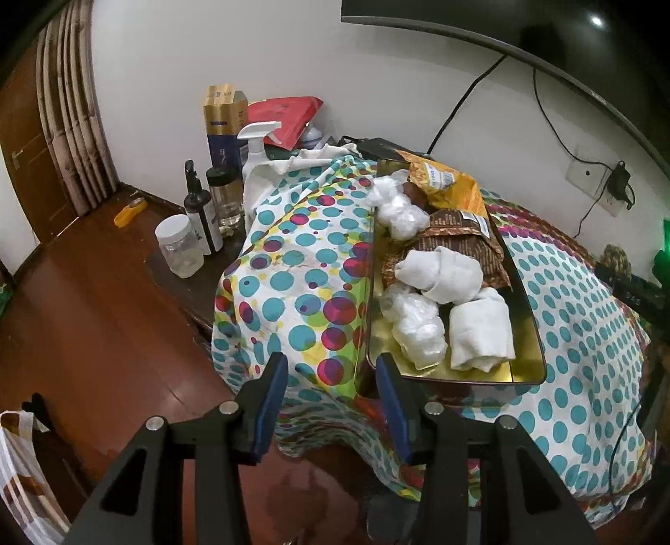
**what depth is the surface at (402, 239) at
No need to be exact.**
0.24 metres.

**Say the depth of the surface at (449, 241). No need to be exact.**
I'd estimate 0.24 metres.

**Please report the distance between the lens and the surface at (512, 162). No need to be exact.**
Somewhere near 0.39 metres.

**What is the true 3D distance from the surface at (362, 168) to the surface at (228, 390)? No need to be exact.**
I'd say 0.75 metres.

**What depth would a depth sensor at the camera report for the surface at (362, 168)? No need to be exact.**
Approximately 0.43 metres.

**What is the depth value of the surface at (415, 149)? No need to be exact.**
It's roughly 0.50 metres from the lens.

**I'd like the distance from the camera to the surface at (322, 489). No need to be exact.**
Maybe 0.57 metres.

**Estimate how far from the lens the surface at (228, 390) is. No need to be exact.**
The depth is 0.75 metres.

